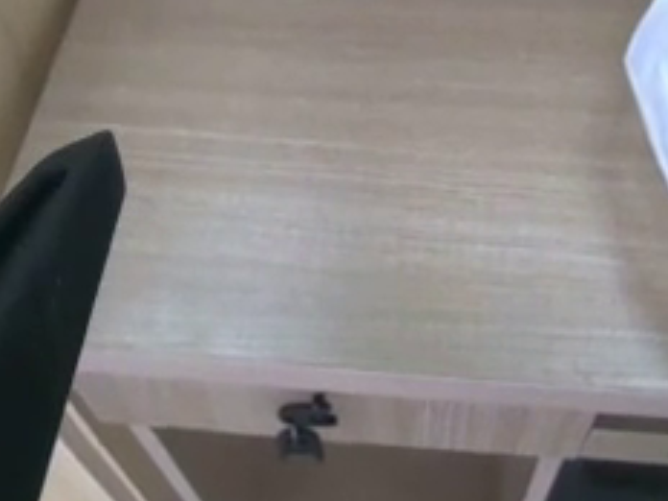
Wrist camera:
[request] I want to know how far point (493, 99) is from the camera. A rough figure will do. Reply in plain English.
[reply] The depth is 527 millimetres.
[request] Is point (378, 266) less than 630 millimetres away from where the picture was taken?
[reply] Yes.
[request] Estimate depth: point (131, 18). A rough figure will do. Reply in plain English.
[reply] It's about 569 millimetres away.
